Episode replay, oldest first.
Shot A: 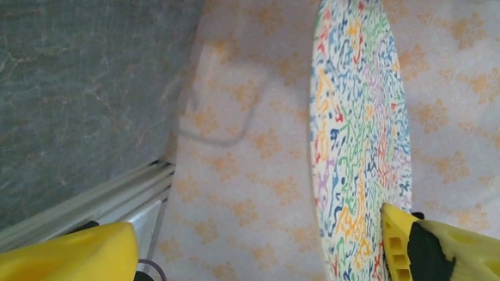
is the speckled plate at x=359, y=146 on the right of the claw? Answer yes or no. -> yes
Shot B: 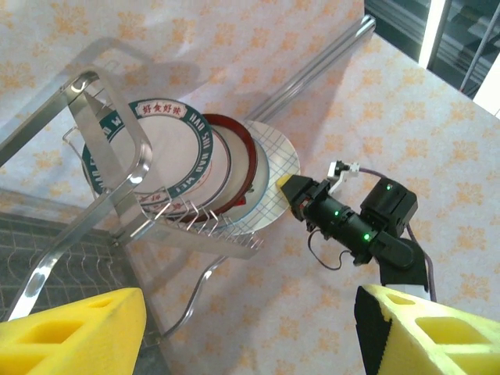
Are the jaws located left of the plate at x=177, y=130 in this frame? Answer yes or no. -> no
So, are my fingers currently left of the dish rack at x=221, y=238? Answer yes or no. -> no
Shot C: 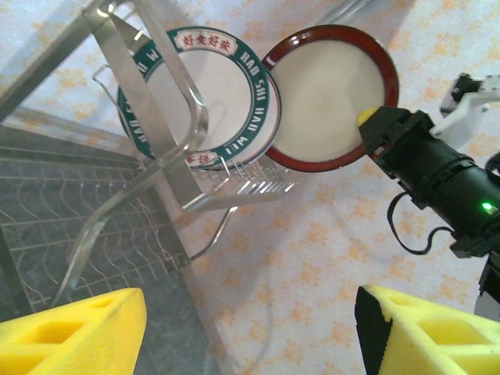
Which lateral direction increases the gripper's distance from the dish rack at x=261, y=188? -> left
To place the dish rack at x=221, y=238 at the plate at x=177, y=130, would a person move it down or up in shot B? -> up
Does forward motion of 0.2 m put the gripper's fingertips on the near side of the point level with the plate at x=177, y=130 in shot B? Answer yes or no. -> yes
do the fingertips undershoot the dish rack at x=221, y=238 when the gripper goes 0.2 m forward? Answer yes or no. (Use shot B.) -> yes
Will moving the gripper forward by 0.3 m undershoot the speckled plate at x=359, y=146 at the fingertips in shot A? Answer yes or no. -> no
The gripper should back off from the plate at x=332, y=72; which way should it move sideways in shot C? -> left
